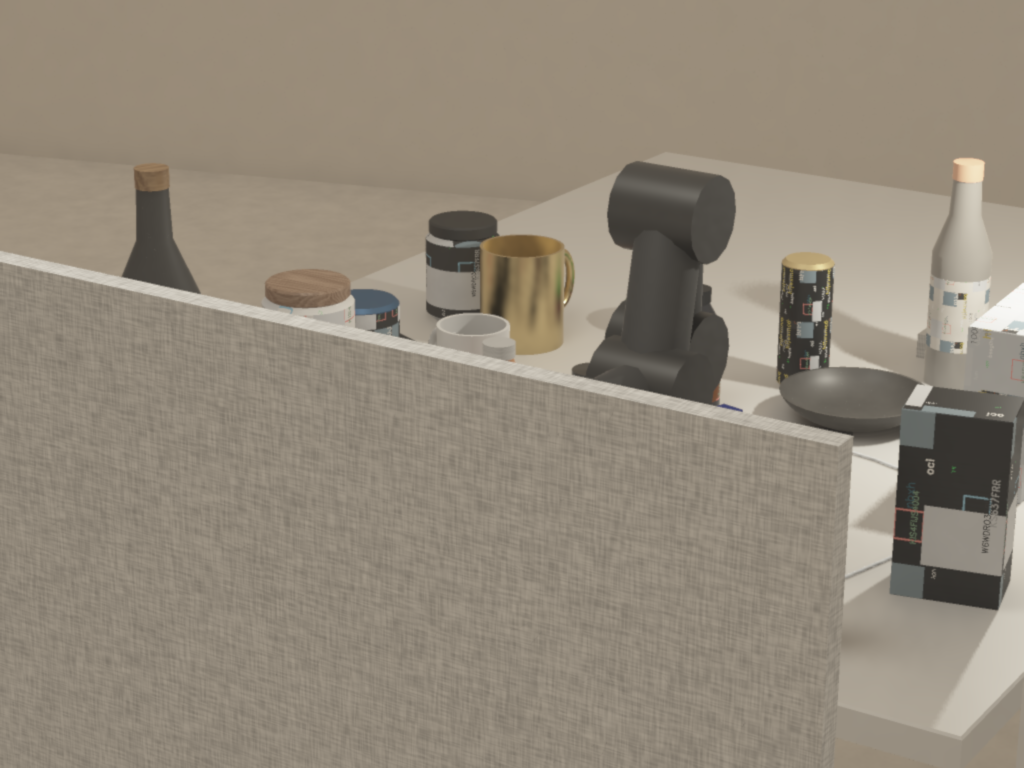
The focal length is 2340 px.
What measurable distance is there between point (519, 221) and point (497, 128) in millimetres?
2693

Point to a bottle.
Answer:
[957, 279]

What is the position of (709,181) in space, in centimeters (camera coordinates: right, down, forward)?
(15.7, -16.1, 185.9)

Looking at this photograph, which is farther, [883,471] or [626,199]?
[883,471]

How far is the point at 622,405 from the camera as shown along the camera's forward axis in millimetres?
1439

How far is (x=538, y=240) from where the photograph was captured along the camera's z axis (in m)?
2.519

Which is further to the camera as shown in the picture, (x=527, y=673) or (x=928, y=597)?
(x=928, y=597)

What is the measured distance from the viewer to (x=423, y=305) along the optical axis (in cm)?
263.5

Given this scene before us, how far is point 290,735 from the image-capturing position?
1.677 m

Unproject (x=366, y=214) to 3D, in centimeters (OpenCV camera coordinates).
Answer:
(-34.4, -40.0, 553.5)

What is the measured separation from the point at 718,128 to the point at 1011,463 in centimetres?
367.1

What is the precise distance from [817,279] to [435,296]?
1.493 feet

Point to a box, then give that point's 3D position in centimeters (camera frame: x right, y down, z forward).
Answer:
(956, 496), at (35.4, 9.0, 186.9)

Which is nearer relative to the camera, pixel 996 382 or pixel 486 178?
pixel 996 382

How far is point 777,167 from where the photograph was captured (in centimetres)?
544.7

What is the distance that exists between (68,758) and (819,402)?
870mm

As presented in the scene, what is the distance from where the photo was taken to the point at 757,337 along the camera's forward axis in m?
2.536

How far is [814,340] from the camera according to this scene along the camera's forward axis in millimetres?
2352

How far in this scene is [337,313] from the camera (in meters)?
2.184
